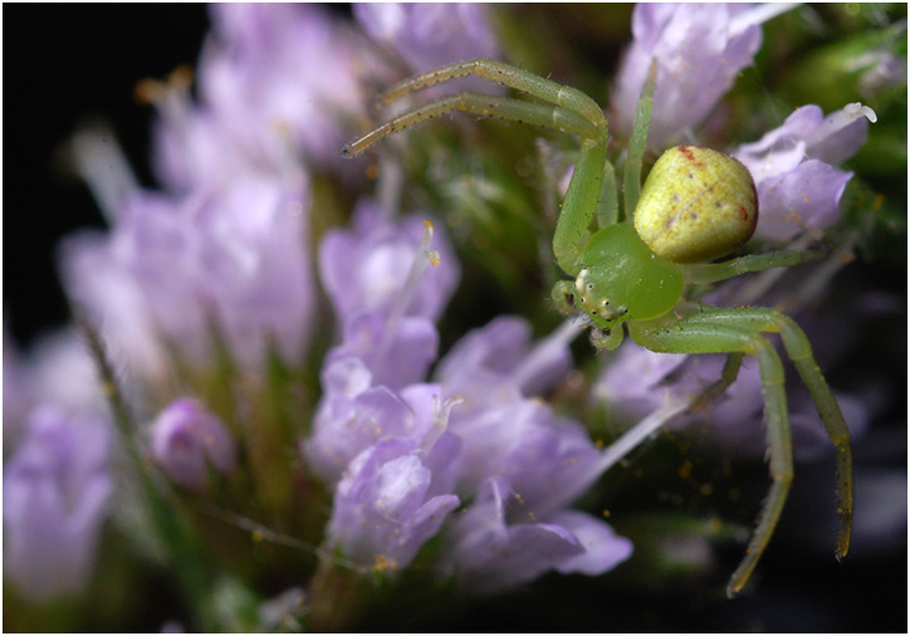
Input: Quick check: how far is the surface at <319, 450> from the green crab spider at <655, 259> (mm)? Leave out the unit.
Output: 9
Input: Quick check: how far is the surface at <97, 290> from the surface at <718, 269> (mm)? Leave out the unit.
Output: 19
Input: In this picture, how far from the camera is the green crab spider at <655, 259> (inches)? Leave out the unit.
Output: 1
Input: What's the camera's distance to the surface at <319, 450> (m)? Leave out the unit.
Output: 0.03
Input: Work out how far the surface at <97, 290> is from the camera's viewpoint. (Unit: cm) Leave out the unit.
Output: 4
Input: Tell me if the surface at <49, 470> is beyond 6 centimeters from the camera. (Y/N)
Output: N.
